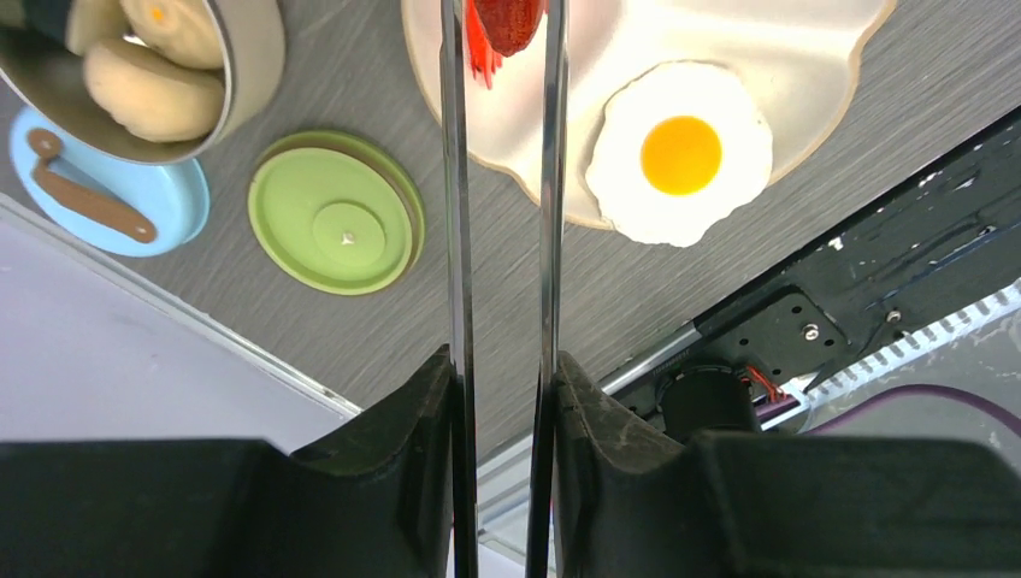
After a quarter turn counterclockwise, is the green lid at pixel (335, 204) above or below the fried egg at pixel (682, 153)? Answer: below
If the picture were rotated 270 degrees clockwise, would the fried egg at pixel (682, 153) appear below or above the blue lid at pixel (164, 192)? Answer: above
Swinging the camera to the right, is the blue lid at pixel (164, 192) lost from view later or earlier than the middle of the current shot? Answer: earlier
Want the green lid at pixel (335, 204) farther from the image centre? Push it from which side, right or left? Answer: right
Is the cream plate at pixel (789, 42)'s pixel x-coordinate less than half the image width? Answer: no
